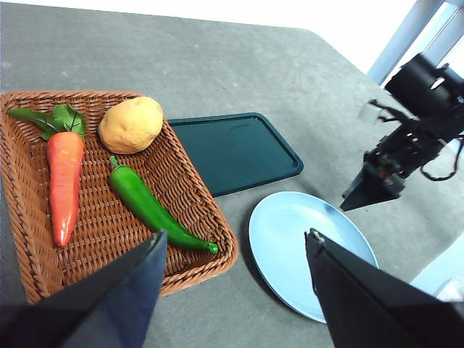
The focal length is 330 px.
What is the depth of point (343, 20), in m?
1.267
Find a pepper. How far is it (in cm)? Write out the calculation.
Location: (135, 195)
Edges: (111, 172), (198, 250)
Size in pixels = sqrt((198 - 111)**2 + (250 - 172)**2) = 117 px
Physical size ~ 13.9 cm
Distance = focal length * physical size / size in pixels = 330 * 13.9 / 117 = 39.2 cm
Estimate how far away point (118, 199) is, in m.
0.401
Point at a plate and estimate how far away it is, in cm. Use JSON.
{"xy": [280, 219], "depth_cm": 49.3}
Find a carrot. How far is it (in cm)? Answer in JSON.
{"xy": [63, 127], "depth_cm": 39.4}
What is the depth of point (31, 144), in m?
0.410
